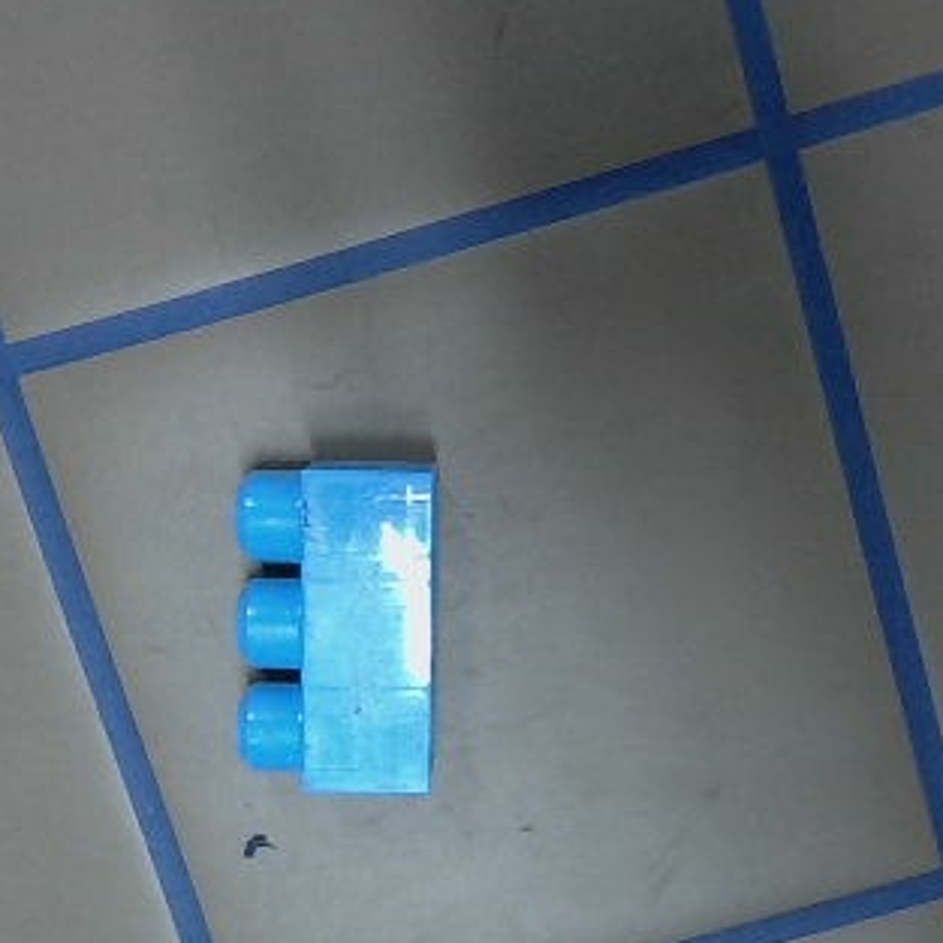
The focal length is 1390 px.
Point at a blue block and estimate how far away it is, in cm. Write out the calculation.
Pixel: (347, 625)
Endpoints: (337, 465), (337, 790)
Size in the image = 790 - 465 = 325 px
True size ≈ 9.1 cm
Distance = focal length * true size / size in the image = 1390 * 9.1 / 325 = 38.9 cm
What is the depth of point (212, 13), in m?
0.382
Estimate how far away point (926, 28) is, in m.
0.384
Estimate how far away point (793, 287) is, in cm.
39.6
